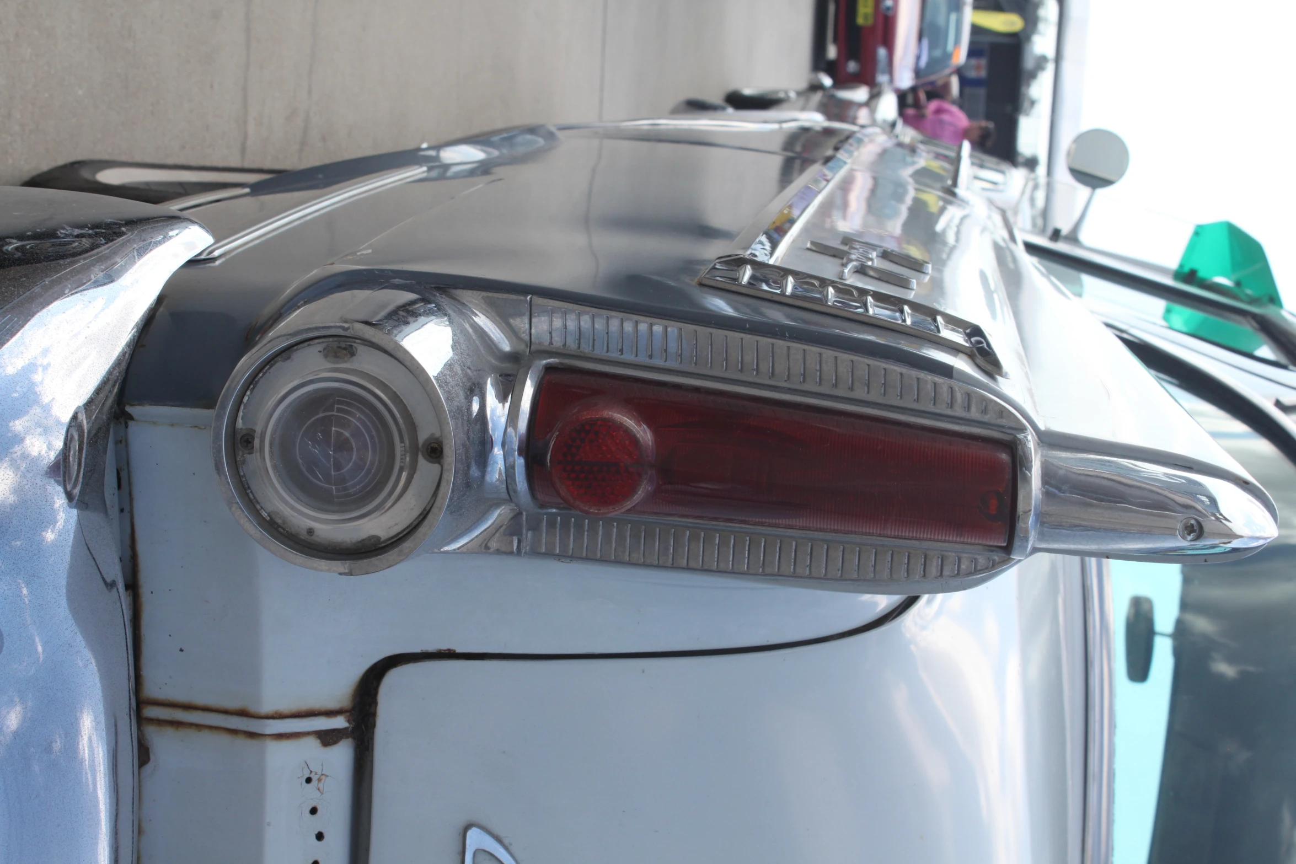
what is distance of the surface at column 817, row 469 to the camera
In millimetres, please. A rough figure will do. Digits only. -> 670
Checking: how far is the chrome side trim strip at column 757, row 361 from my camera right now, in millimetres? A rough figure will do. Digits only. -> 666
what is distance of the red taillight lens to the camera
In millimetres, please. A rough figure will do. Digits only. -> 672
